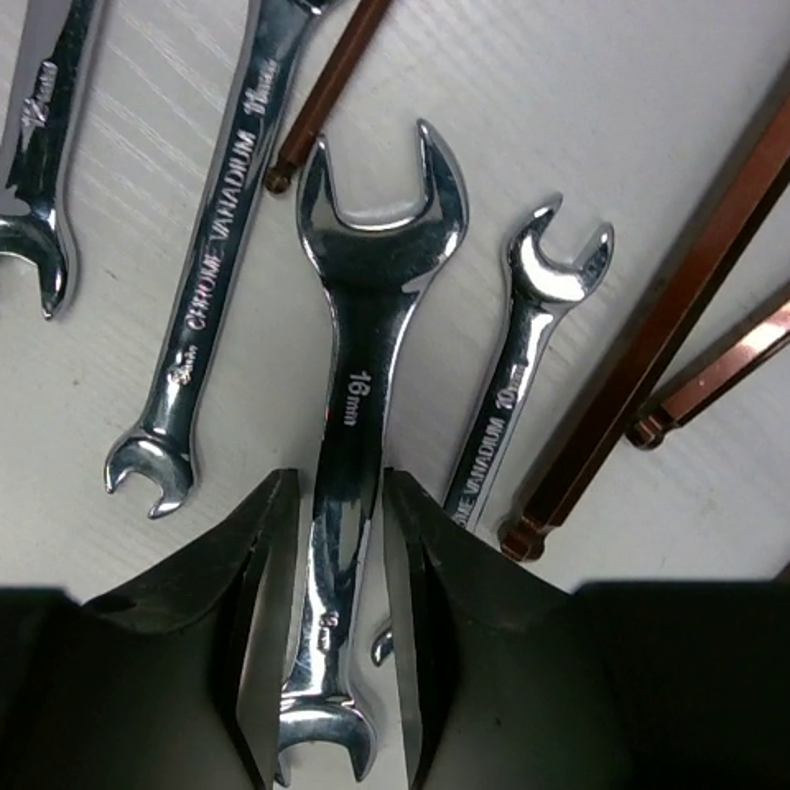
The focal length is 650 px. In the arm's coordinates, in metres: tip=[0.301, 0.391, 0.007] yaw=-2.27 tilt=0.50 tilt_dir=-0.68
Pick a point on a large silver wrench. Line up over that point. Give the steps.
Large silver wrench: pixel (369, 313)
Going straight down, the gripper lands at: (338, 483)
Error right in the image ≈ 0.006 m
Error up in the image ≈ 0.041 m
Image right, in the arm's axes = (cos(yaw), sin(yaw)) = (cos(-2.27), sin(-2.27)) = (-0.644, -0.765)
Image up, in the arm's axes = (-sin(yaw), cos(yaw)) = (0.765, -0.644)
Move = error right × image right + error up × image up = 0.006 × (-0.644, -0.765) + 0.041 × (0.765, -0.644) = (0.028, -0.031) m
New position = tip + move = (0.301, 0.391) + (0.028, -0.031) = (0.329, 0.360) m
Distance to move = √(0.028² + (-0.031)²) = 0.042 m
Lined up to begin with (within 0.02 m)? 0.042 ≥ 0.02, so no
